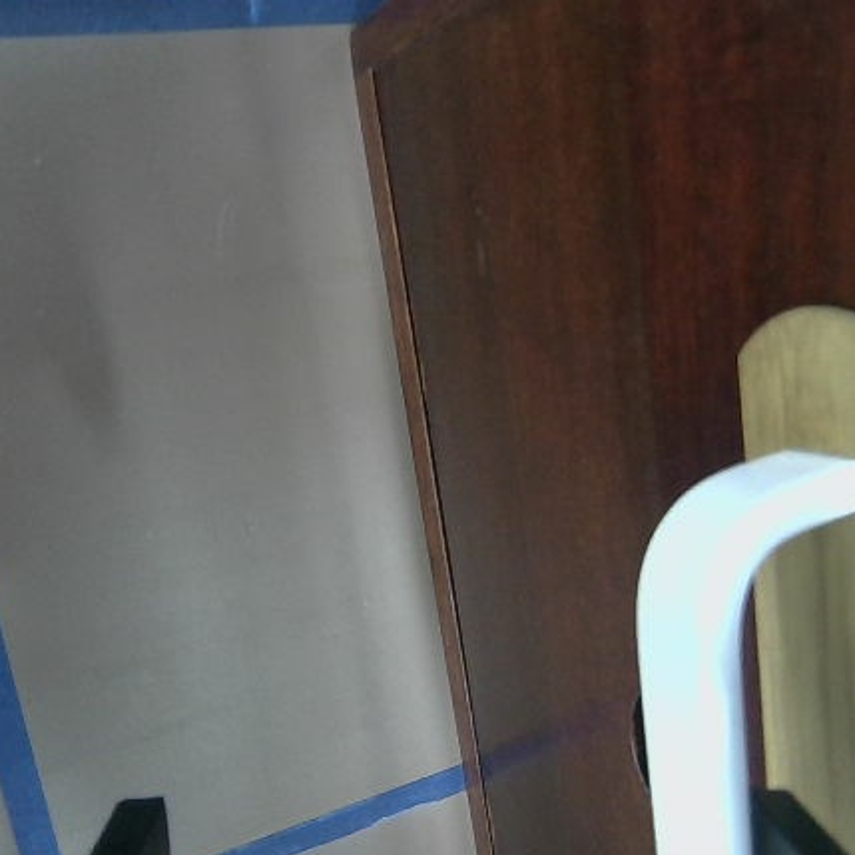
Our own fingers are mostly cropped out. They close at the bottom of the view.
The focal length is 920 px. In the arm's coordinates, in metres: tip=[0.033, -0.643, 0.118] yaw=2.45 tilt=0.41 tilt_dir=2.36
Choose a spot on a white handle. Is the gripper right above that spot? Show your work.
White handle: pixel (706, 678)
Spot straight below the gripper: (250, 624)
Offset right in the image ≈ 0.019 m
Offset up in the image ≈ 0.035 m (measured parallel to the ground, though from here the point appears below the landing spot)
Image right, in the arm's axes = (cos(yaw), sin(yaw)) = (cos(2.45), sin(2.45)) = (-0.770, 0.638)
Image up, in the arm's axes = (-sin(yaw), cos(yaw)) = (-0.638, -0.770)
Move = offset right · image right + offset up · image up = 0.019 · (-0.770, 0.638) + 0.035 · (-0.638, -0.770) = (-0.037, -0.015) m
Goal = tip + move = (0.033, -0.643) + (-0.037, -0.015) = (-0.004, -0.658) m
Length of the move = √((-0.037)² + (-0.015)²) = 0.040 m
Lined up (within 0.02 m)? 0.040 ≥ 0.02, so no
